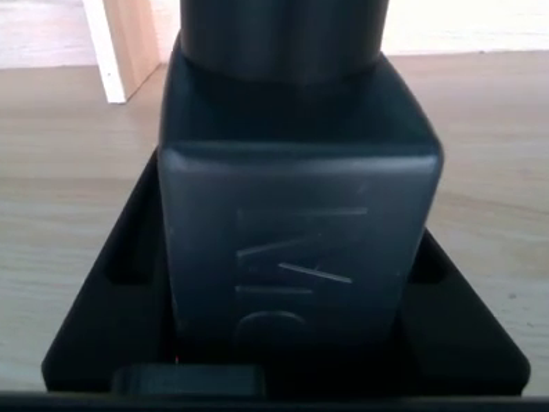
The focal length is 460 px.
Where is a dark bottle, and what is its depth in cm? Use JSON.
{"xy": [300, 158], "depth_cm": 5.7}
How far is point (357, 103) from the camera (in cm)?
6.4
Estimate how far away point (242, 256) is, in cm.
6.4
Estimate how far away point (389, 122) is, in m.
0.06
